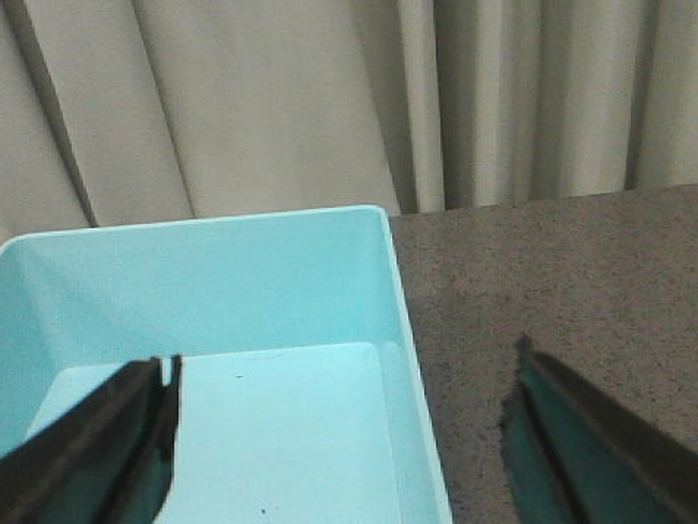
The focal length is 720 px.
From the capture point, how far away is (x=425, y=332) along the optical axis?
51.3 cm

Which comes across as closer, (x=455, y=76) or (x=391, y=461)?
(x=391, y=461)

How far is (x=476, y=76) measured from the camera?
0.648 m

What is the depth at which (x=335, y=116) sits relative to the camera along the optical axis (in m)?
0.627

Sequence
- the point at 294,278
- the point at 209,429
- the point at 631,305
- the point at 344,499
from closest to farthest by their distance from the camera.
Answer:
the point at 344,499, the point at 209,429, the point at 294,278, the point at 631,305

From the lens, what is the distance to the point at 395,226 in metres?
0.664

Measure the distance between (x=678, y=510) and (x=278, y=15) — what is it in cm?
56.2

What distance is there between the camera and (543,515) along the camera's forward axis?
0.099m

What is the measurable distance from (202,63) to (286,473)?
374 mm

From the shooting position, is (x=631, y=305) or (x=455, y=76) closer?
(x=631, y=305)

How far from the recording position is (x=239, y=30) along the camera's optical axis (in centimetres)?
59.6

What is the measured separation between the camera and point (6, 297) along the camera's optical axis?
0.435 meters

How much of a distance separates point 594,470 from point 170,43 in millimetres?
591

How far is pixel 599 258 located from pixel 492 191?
0.143m

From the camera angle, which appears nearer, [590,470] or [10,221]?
[590,470]

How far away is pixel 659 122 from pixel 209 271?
0.468 m

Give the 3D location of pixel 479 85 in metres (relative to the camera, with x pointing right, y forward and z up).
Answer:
(0.118, 0.649, 0.160)

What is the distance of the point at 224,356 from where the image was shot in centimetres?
49.6

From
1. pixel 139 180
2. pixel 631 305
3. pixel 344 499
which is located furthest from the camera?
pixel 139 180

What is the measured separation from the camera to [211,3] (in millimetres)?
593

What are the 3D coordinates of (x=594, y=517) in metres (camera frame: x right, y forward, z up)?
(0.029, 0.086, -0.030)

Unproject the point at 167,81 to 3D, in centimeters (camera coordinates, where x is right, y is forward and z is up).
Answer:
(-15.8, 61.9, 15.8)
